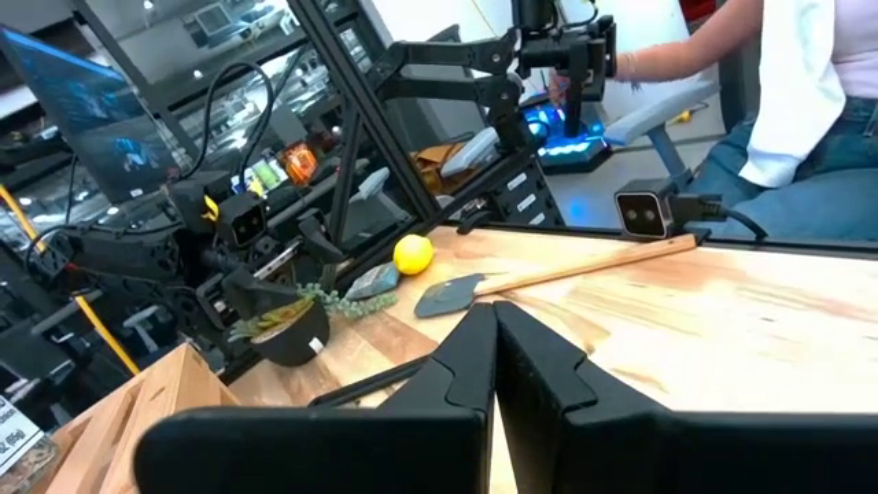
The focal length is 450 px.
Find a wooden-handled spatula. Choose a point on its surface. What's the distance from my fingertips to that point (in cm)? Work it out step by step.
Where the fingertips would meet: at (484, 329), depth: about 11.0 cm
Wooden-handled spatula: at (449, 297), depth: about 49.9 cm
Forward = object depth - fingertip depth = 49.9 - 11.0 = 38.9 cm
Right of the fingertips: about -0.3 cm
Down from the fingertips: about 3.2 cm
Distance = sqrt(forward^2 + right^2 + down^2) = sqrt(38.9^2 + (-0.3)^2 + 3.2^2) = 39.0 cm
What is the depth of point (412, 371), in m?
0.408
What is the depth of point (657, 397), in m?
0.261
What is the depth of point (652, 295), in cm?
33.8
